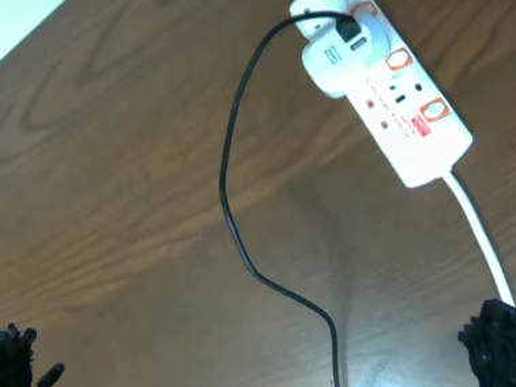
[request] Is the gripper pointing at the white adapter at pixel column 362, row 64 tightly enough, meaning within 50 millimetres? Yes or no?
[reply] no
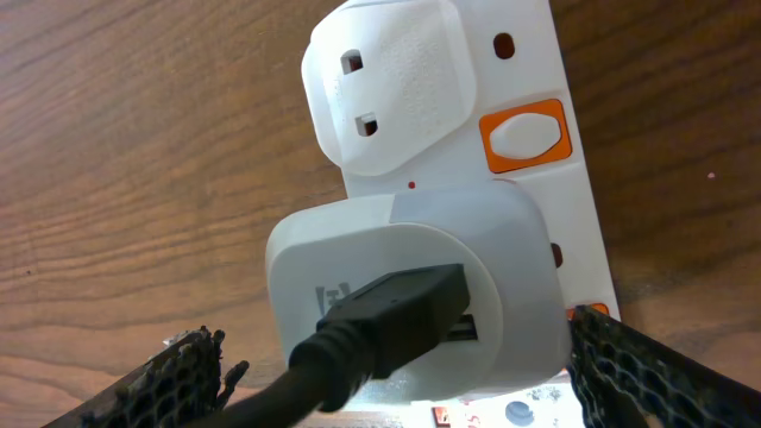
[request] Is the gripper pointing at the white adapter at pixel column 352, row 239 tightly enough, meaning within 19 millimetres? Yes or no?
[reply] no
